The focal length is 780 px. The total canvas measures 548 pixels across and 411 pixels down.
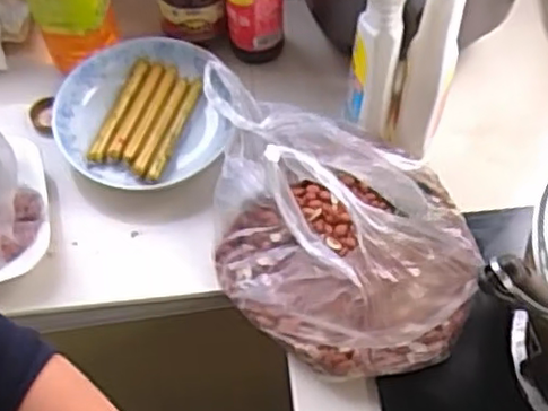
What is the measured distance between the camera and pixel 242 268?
72.3 cm

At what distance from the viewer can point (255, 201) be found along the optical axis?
73.1 centimetres

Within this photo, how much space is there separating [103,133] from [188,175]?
103mm

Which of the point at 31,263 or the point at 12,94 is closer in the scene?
the point at 31,263

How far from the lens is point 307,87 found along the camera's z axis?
34.46 inches

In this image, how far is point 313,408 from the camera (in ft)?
2.259

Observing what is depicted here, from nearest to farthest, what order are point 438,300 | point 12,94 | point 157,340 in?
point 438,300 < point 12,94 < point 157,340

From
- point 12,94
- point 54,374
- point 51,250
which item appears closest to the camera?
point 54,374

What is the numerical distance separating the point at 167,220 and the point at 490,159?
35.7 centimetres

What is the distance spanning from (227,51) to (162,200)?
194 mm

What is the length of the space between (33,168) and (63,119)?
0.222 ft

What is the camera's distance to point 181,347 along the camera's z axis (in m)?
0.975

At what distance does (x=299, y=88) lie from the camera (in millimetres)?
874

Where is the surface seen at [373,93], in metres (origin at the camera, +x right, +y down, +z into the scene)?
(0.093, -0.106, 0.726)

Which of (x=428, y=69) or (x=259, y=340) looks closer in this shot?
(x=428, y=69)

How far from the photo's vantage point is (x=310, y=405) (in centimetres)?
68.9

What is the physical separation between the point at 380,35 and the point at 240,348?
469 millimetres

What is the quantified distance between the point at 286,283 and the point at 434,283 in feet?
0.422

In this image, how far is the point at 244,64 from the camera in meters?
0.878

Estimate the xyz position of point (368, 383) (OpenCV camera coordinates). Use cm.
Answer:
(8.6, 16.2, 70.4)

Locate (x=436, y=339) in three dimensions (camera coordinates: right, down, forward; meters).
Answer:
(0.143, 0.118, 0.677)

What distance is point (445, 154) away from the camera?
83.8 centimetres
